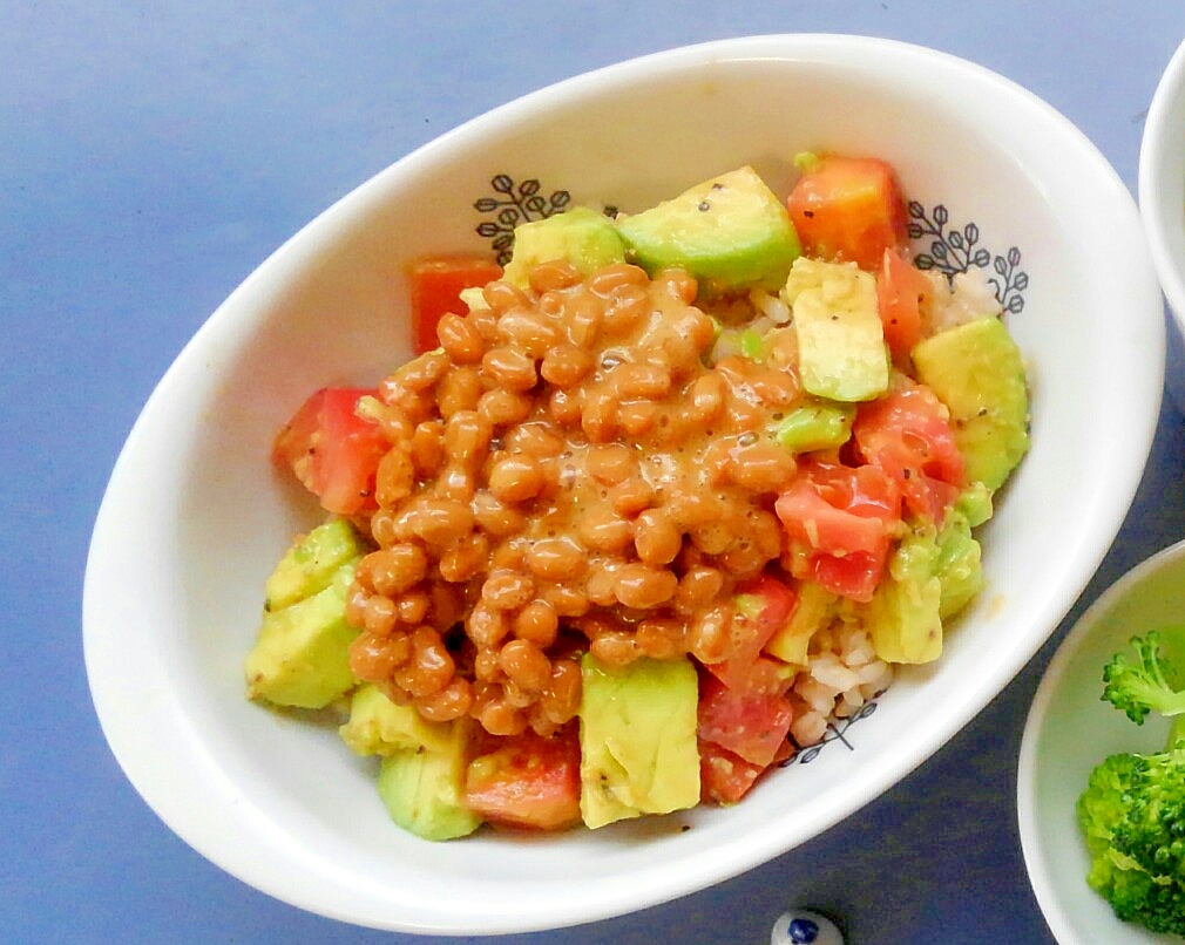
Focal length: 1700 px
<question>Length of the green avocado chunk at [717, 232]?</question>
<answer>34 millimetres</answer>
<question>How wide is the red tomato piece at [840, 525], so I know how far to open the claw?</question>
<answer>23 millimetres</answer>
